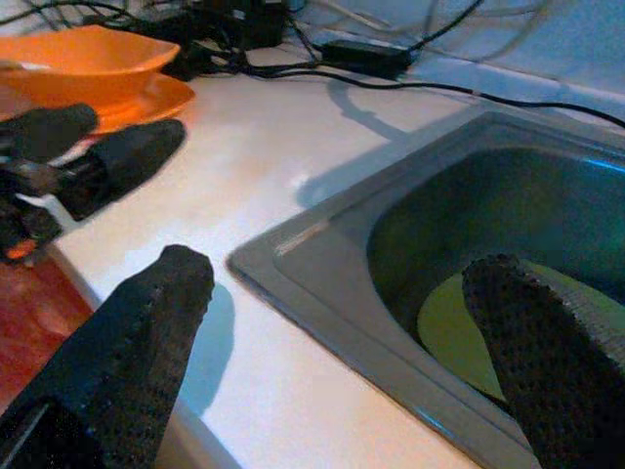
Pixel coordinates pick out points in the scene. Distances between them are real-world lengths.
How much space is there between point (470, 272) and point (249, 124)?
13.89 inches

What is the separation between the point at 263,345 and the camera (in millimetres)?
196

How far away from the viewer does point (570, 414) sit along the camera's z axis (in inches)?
2.63

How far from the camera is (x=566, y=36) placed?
0.438 meters

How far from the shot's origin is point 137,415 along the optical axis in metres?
0.064

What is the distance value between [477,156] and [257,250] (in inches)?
10.42

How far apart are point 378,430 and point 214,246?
0.147 metres

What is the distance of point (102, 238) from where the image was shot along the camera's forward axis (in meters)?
0.258

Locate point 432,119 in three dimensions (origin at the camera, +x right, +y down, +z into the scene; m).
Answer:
(0.138, -0.128, 0.451)

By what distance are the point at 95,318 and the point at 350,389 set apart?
0.447 feet

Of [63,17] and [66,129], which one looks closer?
[66,129]

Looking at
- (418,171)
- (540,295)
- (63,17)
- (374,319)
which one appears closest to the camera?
(540,295)

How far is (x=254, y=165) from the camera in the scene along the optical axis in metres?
0.340

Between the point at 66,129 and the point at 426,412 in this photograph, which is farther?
the point at 66,129

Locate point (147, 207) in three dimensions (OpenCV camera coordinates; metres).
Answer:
(-0.120, -0.017, 0.285)

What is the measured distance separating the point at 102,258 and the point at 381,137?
282 millimetres

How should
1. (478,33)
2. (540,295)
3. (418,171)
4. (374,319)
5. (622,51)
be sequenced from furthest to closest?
(478,33) → (622,51) → (418,171) → (374,319) → (540,295)

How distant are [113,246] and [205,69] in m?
0.366

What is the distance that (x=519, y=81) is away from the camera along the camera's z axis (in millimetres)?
486

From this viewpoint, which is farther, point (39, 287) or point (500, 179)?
point (500, 179)

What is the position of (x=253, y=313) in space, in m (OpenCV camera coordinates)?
(-0.032, 0.045, 0.211)

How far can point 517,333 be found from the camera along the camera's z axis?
81mm

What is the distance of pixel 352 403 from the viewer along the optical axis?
0.172 metres
